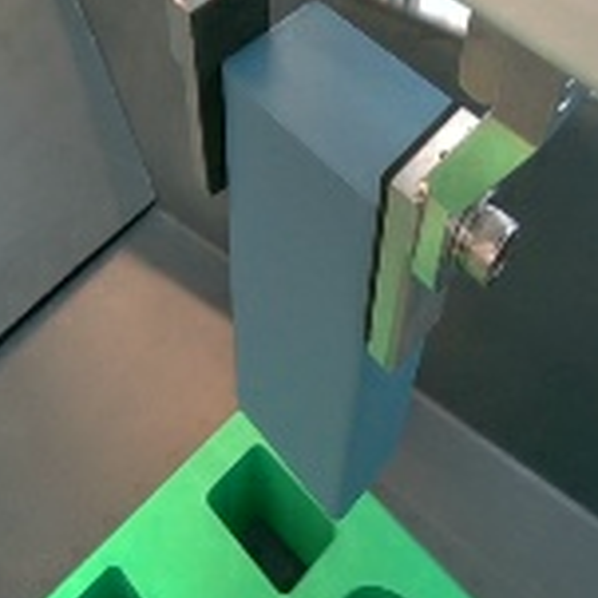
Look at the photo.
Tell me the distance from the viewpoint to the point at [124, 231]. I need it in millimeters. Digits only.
449
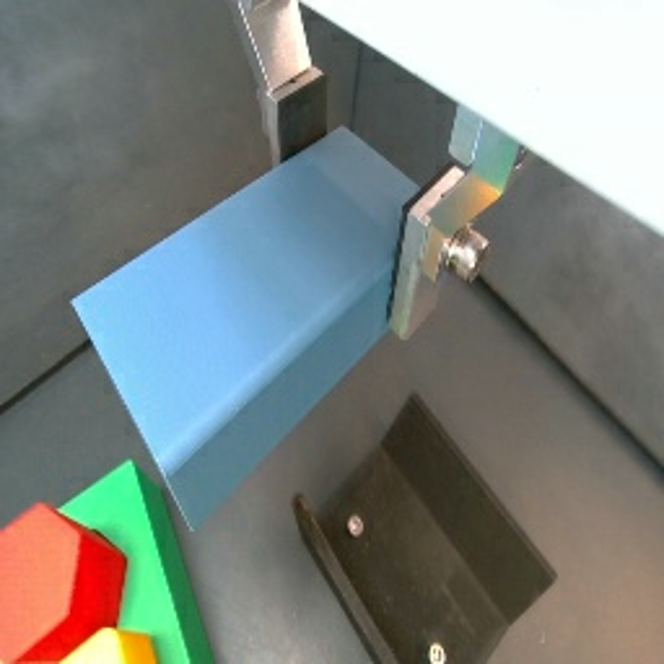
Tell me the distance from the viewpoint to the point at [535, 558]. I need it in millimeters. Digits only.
243
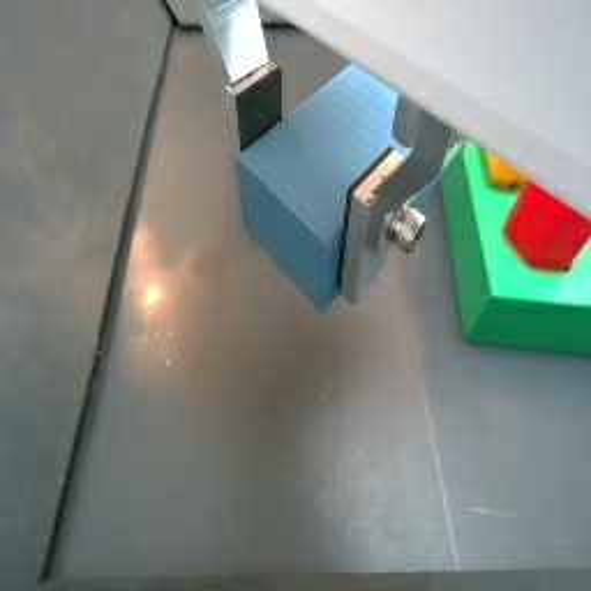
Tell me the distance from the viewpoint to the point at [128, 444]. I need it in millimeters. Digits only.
252
